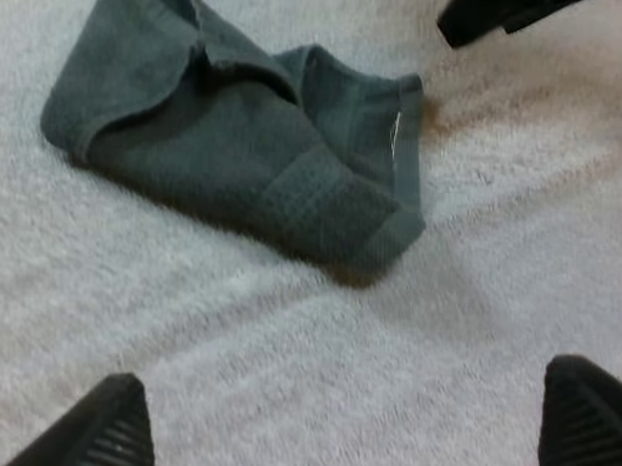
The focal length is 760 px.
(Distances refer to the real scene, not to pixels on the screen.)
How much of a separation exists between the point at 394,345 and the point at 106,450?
289 millimetres

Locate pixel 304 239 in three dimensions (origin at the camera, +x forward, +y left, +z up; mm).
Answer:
(385, 3, -3)

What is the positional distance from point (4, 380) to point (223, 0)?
0.291m

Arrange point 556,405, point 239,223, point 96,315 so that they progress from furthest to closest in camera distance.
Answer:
1. point 239,223
2. point 96,315
3. point 556,405

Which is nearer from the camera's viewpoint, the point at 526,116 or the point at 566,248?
the point at 566,248

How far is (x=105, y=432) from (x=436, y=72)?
0.449m

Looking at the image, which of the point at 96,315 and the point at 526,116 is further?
the point at 526,116

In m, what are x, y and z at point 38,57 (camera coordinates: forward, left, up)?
(0.436, 0.155, 0.100)

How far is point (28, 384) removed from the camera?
32.0 centimetres

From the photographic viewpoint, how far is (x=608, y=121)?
1.686 ft

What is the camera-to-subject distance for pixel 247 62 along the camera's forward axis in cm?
40.4

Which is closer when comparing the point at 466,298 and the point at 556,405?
the point at 556,405

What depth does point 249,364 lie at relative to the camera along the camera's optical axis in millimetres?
346

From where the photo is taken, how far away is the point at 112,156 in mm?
389

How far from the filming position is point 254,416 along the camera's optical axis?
1.088ft

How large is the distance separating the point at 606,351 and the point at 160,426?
0.230m

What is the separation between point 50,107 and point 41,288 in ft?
0.335

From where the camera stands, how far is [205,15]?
42.7cm

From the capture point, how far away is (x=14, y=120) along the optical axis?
40.5 cm

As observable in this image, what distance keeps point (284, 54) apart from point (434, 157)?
11.3 centimetres

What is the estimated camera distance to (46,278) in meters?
0.352

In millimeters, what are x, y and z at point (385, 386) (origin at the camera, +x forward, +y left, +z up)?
(354, -35, -72)

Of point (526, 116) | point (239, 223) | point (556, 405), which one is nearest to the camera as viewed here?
point (556, 405)
